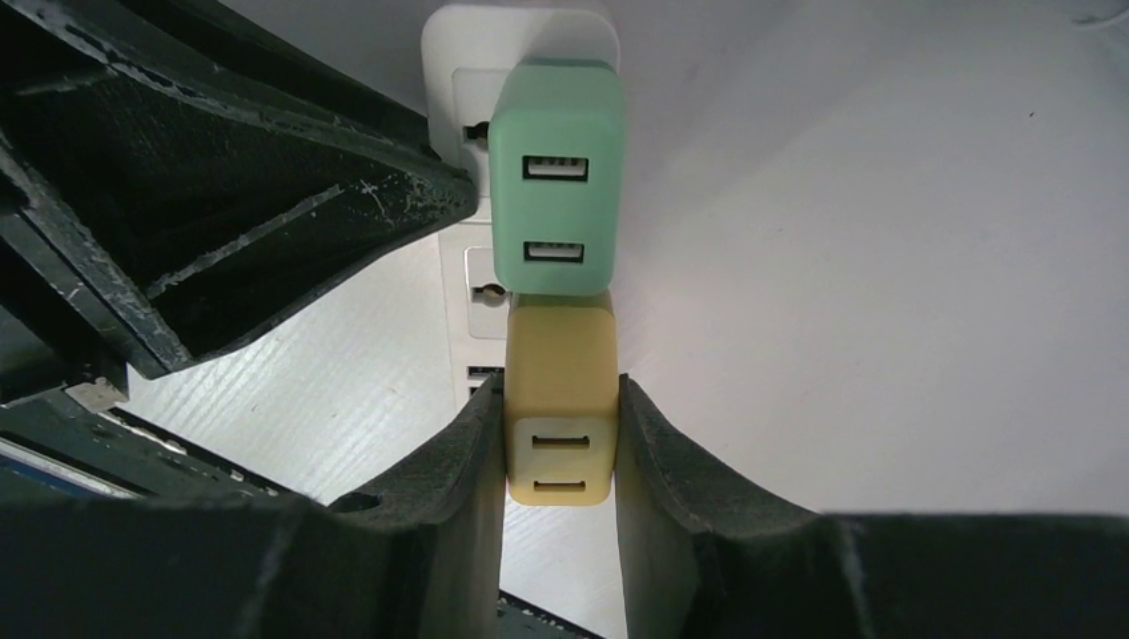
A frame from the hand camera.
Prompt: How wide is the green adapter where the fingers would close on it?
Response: Approx. 2.6 centimeters

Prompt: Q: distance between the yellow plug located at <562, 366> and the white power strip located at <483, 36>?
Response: Approx. 8.0 centimeters

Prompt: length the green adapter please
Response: Approx. 5.1 centimeters

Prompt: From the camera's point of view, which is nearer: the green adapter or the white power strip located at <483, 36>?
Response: The green adapter

